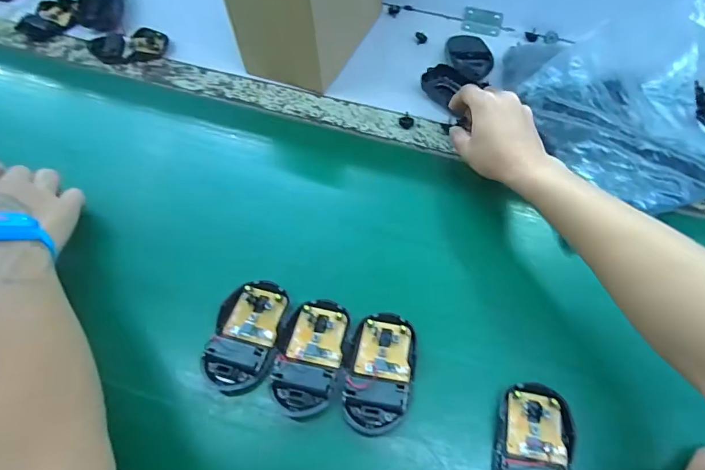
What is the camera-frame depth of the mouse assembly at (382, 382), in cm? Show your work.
Edges: (389, 314), (369, 436)
Actual span across the view ≈ 10.6 cm
Span in the image = √((389 − 369)² + (436 − 314)²) = 124 px
Focal length ≈ 400 px
Depth = focal length × actual span ÷ span in the image = 400 × 10.6 ÷ 124 = 34.2 cm
